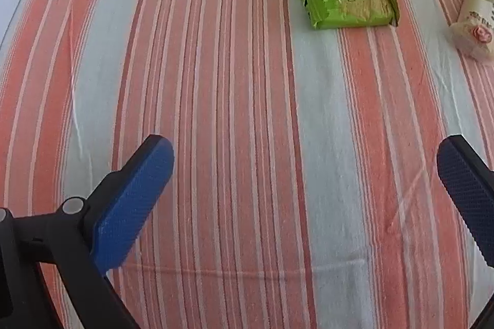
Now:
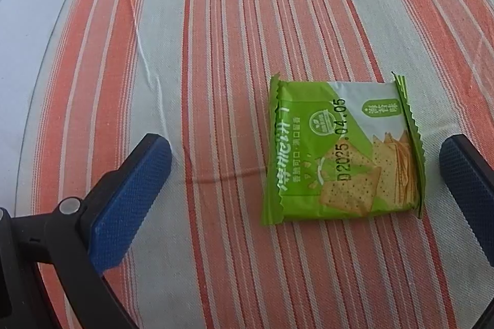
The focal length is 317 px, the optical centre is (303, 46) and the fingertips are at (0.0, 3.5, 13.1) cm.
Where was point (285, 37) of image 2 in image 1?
[216, 142]
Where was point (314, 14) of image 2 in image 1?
[253, 117]
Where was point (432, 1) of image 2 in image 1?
[383, 118]
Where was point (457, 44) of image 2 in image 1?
[393, 175]
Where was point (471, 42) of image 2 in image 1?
[408, 173]
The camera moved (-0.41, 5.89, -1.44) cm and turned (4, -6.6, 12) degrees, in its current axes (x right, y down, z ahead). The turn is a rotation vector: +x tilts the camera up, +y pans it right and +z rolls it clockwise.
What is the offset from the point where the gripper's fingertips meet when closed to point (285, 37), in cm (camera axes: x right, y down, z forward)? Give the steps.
In image 1: (216, 142)
Lens distortion: small
With the camera's turn undone = (216, 142) rotated by (-4, 6.6, -12) degrees = (276, 177)
Parallax in y = 177 - 37 = 140 px
Pixels from centre = 177 - 46 = 131 px
Depth = (focal length * move down - pixels from centre * move ahead) / parallax = (317 * 5.89 - 131 * (-1.44)) / 140 = (1867.13 - (-188.64)) / 140 = 2055.77 / 140 = 14.7 cm
Right of the camera = (x - centre x) * depth / focal length = (285 - 303) * 14.7 / 317 = -0.8 cm
Down from the camera = (y - centre y) * depth / focal length = (37 - 46) * 14.7 / 317 = -0.4 cm
From the fingertips = (right, down, depth) - fingertips = (-0.8, -0.4, 14.7) - (0.0, 3.5, 13.1) = (-0.8, -3.9, 1.6) cm
Between the fingers? no
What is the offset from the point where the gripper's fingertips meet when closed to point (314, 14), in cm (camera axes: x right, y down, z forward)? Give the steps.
In image 1: (253, 117)
Lens distortion: small
With the camera's turn undone = (253, 117) rotated by (-4, 6.6, -12) degrees = (307, 145)
Parallax in y = 145 - 14 = 131 px
Pixels from centre = 145 - 46 = 99 px
Depth = (focal length * move down - pixels from centre * move ahead) / parallax = (317 * 5.89 - 99 * (-1.44)) / 131 = (1867.13 - (-142.56)) / 131 = 2009.69 / 131 = 15.3 cm
Right of the camera = (x - centre x) * depth / focal length = (314 - 303) * 15.3 / 317 = 0.5 cm
Down from the camera = (y - centre y) * depth / focal length = (14 - 46) * 15.3 / 317 = -1.5 cm
From the fingertips = (right, down, depth) - fingertips = (0.5, -1.5, 15.3) - (0.0, 3.5, 13.1) = (0.5, -5.0, 2.2) cm
Between the fingers? no
